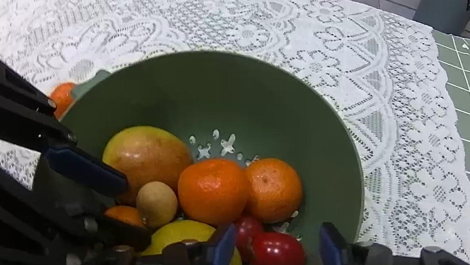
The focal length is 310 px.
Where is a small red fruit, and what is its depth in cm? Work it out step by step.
Location: (278, 257)
Opposite edges: (252, 255), (305, 257)
Size in pixels = sqrt((305 - 252)^2 + (257 - 255)^2) = 53 px
Actual size ≈ 3.3 cm
Distance = focal length * actual size / size in pixels = 310 * 3.3 / 53 = 19.3 cm
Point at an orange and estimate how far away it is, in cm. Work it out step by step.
Location: (214, 189)
Opposite edges: (180, 203), (248, 181)
Size in pixels = sqrt((248 - 180)^2 + (203 - 181)^2) = 71 px
Actual size ≈ 4.5 cm
Distance = focal length * actual size / size in pixels = 310 * 4.5 / 71 = 19.6 cm
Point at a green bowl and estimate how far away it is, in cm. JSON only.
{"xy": [188, 94], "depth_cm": 23.6}
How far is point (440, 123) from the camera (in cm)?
32.6
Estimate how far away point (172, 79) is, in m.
0.22
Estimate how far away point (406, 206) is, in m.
0.26
